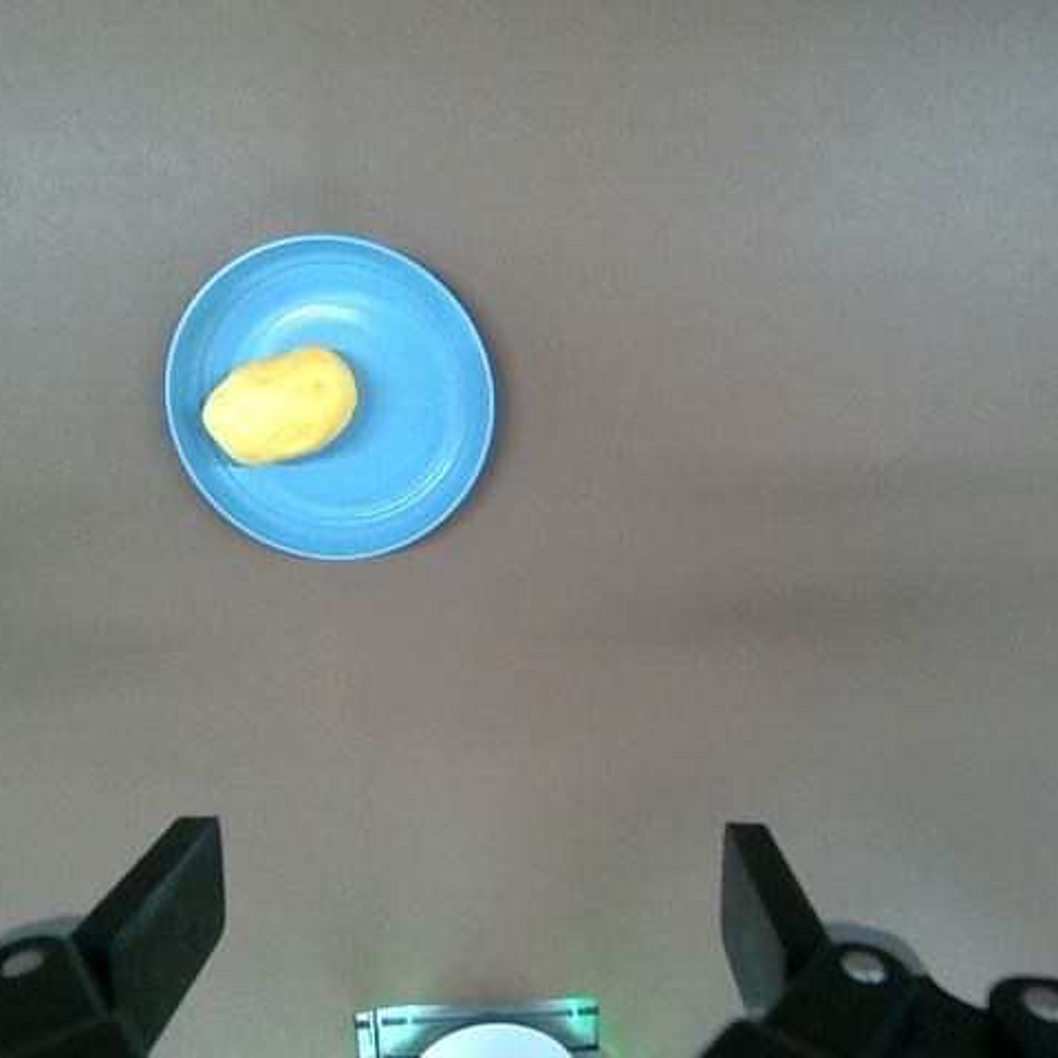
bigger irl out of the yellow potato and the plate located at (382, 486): the plate
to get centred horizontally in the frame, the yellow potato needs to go right.
